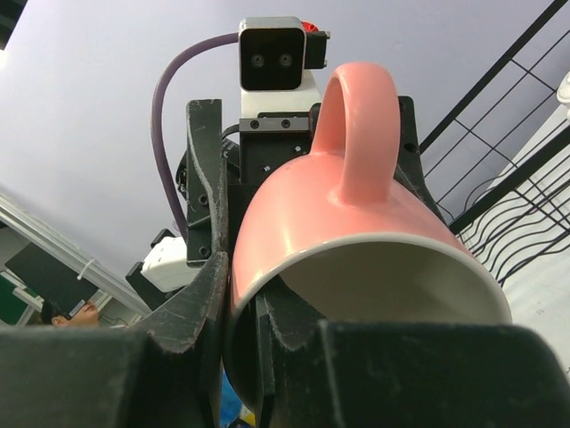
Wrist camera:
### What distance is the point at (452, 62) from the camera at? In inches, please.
29.0 inches

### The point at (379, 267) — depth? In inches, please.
5.9 inches

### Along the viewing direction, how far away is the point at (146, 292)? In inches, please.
20.6 inches

